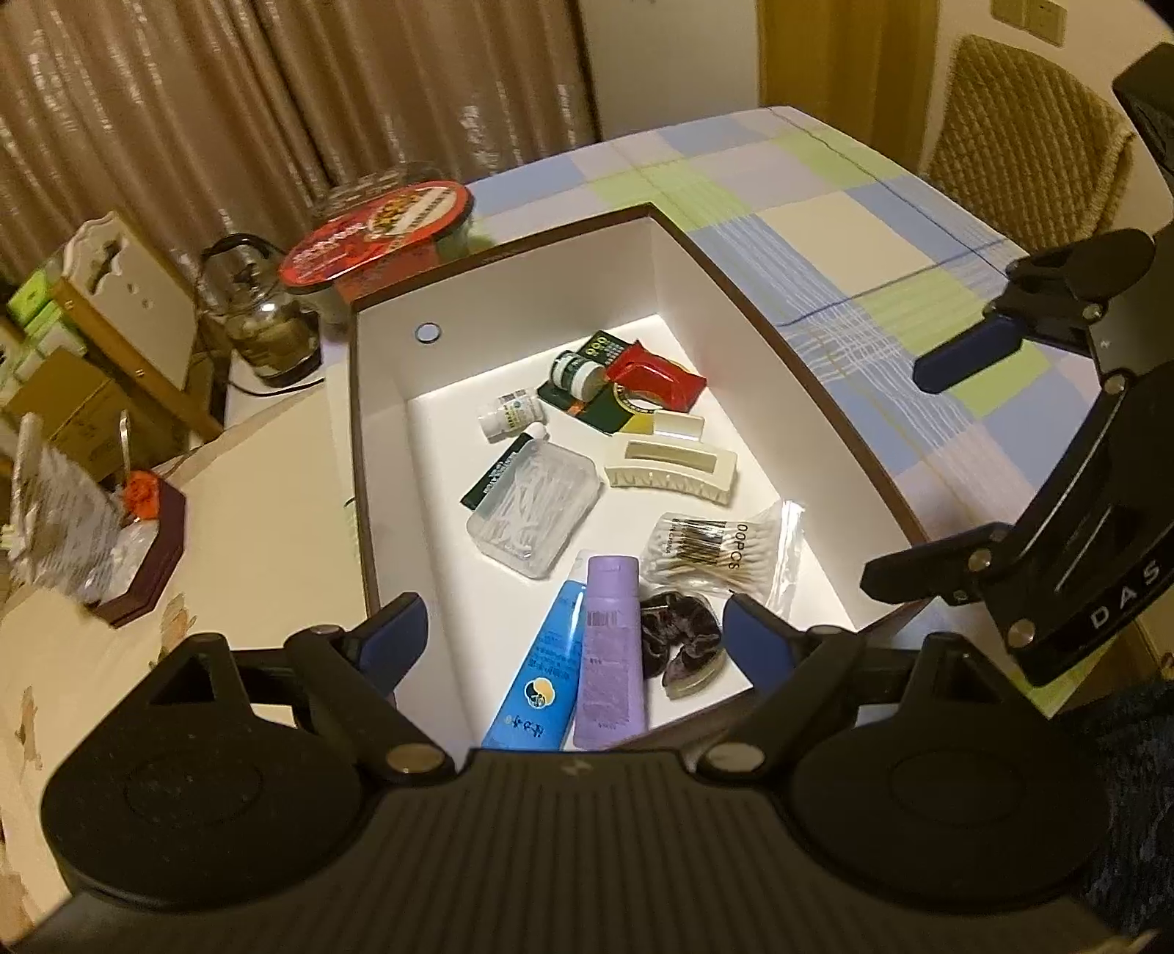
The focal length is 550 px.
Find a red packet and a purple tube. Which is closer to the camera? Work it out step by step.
Red packet: pixel (650, 376), depth ~ 39.6 cm
Purple tube: pixel (609, 710), depth ~ 27.1 cm
Comparison: 27.1 < 39.6
Answer: purple tube
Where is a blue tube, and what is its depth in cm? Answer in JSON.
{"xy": [532, 720], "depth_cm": 28.5}
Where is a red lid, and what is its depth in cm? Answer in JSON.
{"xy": [405, 216], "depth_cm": 47.8}
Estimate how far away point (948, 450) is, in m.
0.348
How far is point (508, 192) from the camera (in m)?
0.653
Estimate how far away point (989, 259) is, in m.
0.465
